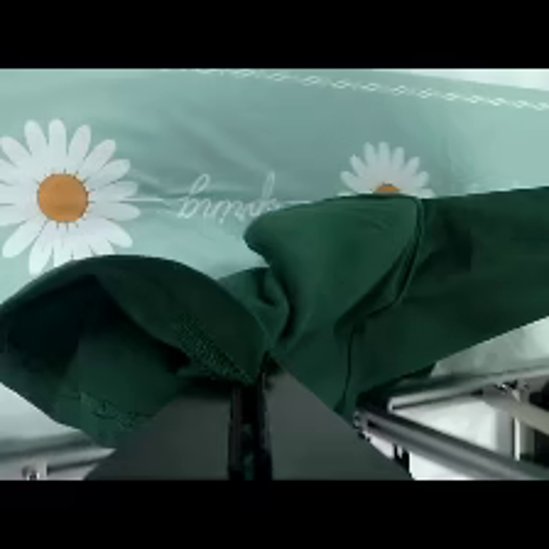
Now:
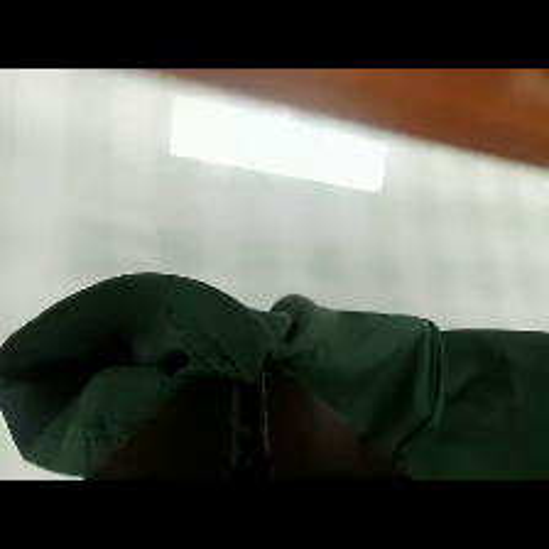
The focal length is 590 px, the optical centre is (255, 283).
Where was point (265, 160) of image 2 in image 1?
out of view
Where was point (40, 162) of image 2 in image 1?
out of view
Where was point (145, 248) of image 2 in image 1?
out of view
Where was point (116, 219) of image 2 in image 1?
out of view
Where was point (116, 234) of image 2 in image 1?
out of view
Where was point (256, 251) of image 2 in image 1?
out of view
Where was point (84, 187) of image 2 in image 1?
out of view
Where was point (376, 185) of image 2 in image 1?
out of view
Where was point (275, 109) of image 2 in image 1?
out of view
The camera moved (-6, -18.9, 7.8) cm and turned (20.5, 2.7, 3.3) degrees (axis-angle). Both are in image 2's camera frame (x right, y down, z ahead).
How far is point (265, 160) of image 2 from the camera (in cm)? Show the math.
Match in image 1: out of view, so can't triangulate
Estimated depth ~ 56.8 cm
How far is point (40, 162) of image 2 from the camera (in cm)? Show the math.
Match in image 1: out of view, so can't triangulate
Estimated depth ~ 45.7 cm
